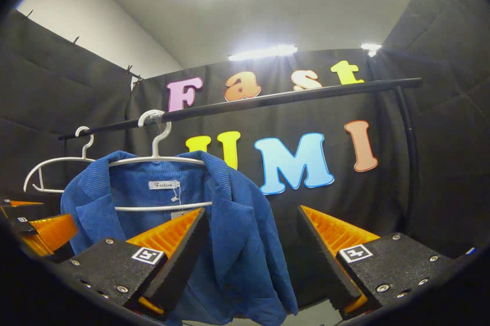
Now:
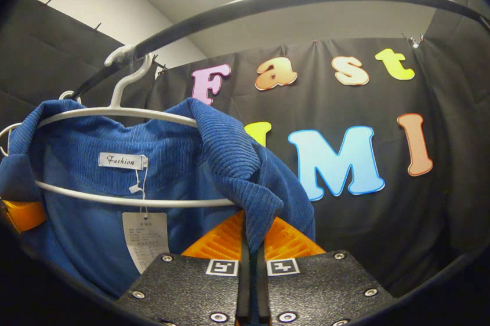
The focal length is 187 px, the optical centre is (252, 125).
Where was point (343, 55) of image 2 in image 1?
[301, 69]
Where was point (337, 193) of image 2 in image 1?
[295, 186]
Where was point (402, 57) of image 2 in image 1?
[355, 68]
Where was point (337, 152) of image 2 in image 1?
[294, 155]
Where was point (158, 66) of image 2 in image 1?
[134, 77]
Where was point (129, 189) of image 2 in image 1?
[171, 200]
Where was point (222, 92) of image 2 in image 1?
[195, 103]
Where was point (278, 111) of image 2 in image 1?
[245, 121]
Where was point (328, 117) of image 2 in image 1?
[287, 125]
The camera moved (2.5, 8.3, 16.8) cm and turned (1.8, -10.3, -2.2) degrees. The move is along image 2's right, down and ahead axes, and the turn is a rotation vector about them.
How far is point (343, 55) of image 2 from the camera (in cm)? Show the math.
Same point in image 1: (301, 69)
Lens distortion: too large to triangulate
Depth ≈ 90.2 cm
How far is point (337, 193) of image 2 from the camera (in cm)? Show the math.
Same point in image 1: (295, 186)
Lens distortion: too large to triangulate
Depth ≈ 59.4 cm
